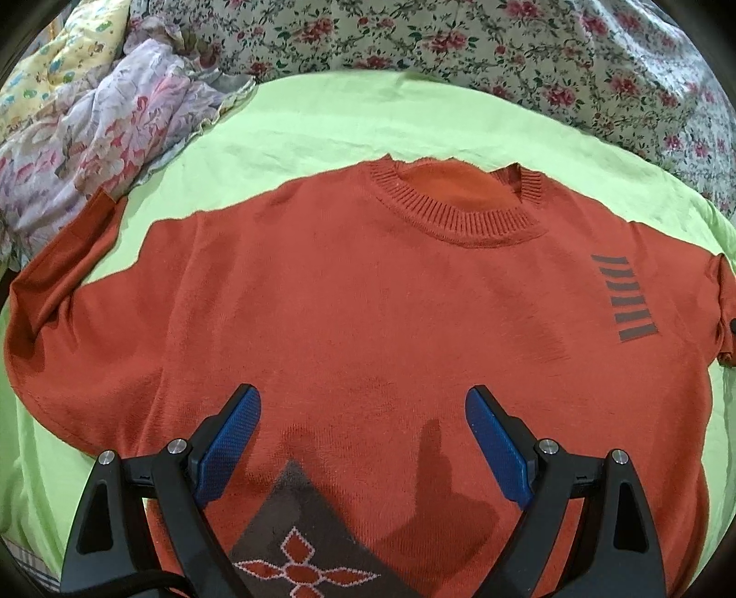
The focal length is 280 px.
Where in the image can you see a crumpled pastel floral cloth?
(106, 124)

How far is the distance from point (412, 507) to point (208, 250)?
0.651ft

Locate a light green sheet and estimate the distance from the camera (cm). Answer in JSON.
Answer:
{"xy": [321, 115], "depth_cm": 26.2}

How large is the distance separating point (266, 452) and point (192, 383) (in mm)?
57

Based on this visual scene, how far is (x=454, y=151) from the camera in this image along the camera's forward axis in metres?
0.243

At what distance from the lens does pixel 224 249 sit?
18.1cm

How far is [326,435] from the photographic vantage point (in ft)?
0.433

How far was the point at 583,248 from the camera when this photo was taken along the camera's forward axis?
18.9 centimetres

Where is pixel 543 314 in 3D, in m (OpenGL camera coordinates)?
(0.120, -0.003, -0.162)

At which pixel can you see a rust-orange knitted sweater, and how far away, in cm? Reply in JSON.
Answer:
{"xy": [368, 294], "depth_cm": 17.1}

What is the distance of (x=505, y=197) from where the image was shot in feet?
0.646

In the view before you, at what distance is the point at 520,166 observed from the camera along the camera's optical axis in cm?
21.8

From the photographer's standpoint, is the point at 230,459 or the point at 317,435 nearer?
the point at 230,459

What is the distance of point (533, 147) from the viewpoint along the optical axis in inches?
9.63

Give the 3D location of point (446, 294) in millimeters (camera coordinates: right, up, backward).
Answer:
(52, 9, -170)

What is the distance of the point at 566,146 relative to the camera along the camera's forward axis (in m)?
0.250

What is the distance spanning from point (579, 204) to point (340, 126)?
263mm

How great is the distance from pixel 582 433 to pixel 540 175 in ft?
0.752

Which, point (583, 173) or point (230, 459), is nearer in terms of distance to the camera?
point (230, 459)

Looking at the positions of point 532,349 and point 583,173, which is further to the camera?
point 583,173

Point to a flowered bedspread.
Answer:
(505, 42)
